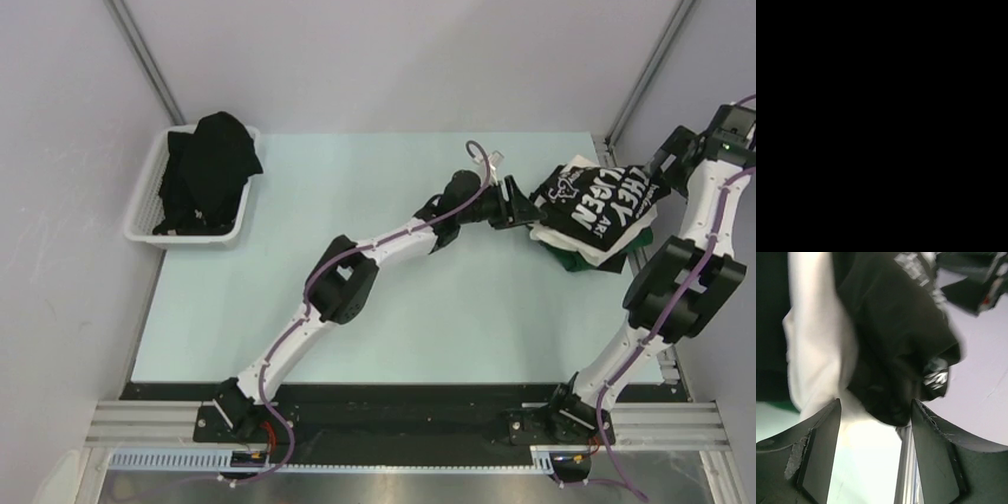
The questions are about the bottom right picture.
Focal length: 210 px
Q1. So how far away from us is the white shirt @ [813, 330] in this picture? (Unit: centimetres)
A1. 14

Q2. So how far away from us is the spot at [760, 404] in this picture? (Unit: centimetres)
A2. 20

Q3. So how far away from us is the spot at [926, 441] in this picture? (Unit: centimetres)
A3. 10

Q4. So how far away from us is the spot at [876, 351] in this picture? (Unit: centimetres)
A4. 14

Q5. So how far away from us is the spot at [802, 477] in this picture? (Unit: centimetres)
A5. 7

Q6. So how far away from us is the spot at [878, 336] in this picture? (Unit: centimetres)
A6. 13

